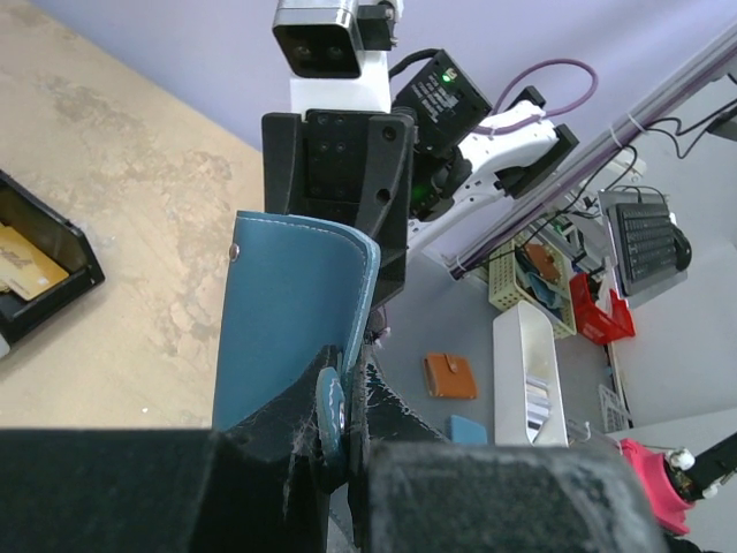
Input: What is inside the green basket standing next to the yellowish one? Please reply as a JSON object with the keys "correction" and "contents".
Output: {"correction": "The basket next to the yellowish one is red, not green.", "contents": "something whitish, not clear enough to identify"}
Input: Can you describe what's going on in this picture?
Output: A blue leather wallet-like item is held up between dark gripper fingers in front of a white and black robot arm, with a beige tabletop on the left and baskets, bins and a keyboard in the background.
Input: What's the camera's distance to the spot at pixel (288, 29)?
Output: 22.5 cm
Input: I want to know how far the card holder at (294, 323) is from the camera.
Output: 15.4 cm
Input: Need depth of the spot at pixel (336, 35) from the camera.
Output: 22.3 cm
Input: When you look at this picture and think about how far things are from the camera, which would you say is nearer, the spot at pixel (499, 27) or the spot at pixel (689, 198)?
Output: the spot at pixel (499, 27)
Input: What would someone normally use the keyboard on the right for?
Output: It is used for typing text and commands into a computer.
